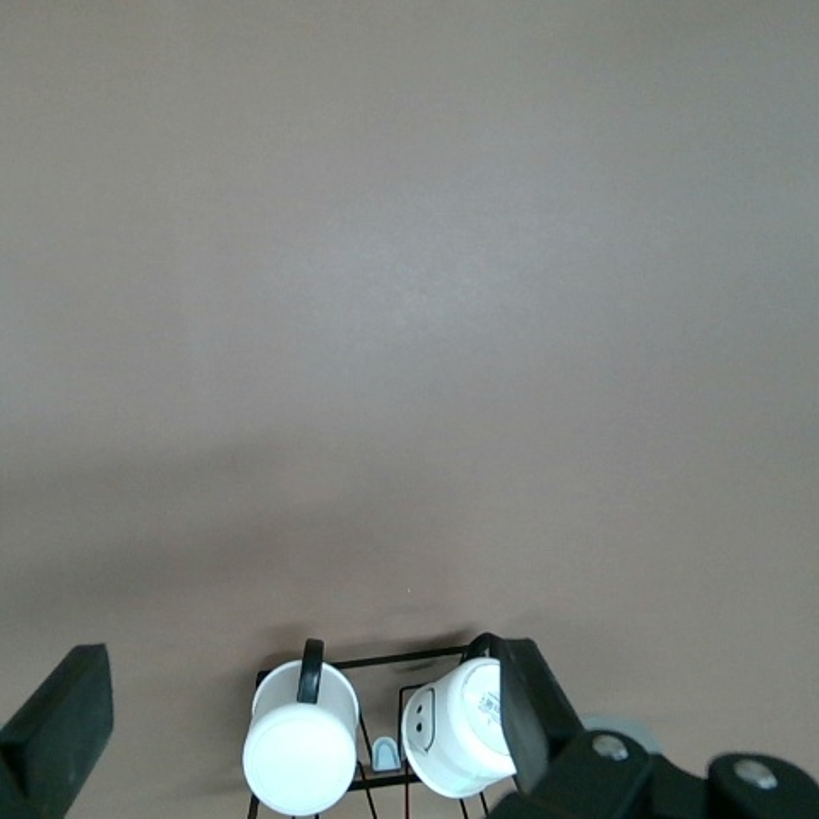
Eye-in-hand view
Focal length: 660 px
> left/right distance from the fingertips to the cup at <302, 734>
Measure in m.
Left by 0.022 meters.
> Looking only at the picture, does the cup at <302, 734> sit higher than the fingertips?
No.
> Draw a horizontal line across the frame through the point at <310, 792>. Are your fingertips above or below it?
Above.
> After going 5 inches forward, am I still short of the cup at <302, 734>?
Yes.
